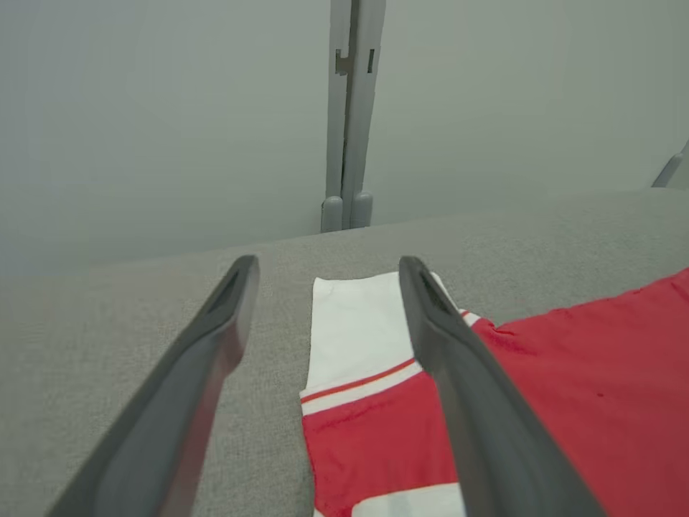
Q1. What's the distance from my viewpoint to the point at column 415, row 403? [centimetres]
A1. 24.7

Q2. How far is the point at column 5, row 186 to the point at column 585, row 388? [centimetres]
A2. 73.2

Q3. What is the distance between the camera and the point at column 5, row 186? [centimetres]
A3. 46.1

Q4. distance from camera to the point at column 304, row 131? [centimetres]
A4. 57.1

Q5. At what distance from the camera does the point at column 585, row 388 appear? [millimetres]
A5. 265

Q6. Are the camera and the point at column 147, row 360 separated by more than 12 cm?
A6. Yes

